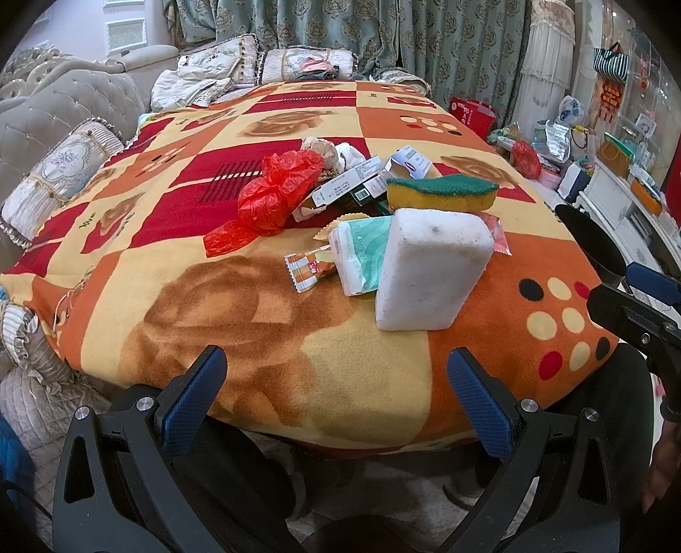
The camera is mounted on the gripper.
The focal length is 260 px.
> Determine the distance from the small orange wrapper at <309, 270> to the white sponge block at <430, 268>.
About 102 mm
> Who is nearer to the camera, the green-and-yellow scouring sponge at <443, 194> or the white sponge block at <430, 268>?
The white sponge block
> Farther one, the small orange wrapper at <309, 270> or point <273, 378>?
The small orange wrapper at <309, 270>
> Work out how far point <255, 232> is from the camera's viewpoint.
About 230 mm
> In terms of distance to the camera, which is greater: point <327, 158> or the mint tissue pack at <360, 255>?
Point <327, 158>
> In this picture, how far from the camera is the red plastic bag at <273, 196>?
About 209 mm
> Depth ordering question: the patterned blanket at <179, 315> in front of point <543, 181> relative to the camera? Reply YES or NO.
YES
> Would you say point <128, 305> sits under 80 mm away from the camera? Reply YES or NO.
NO
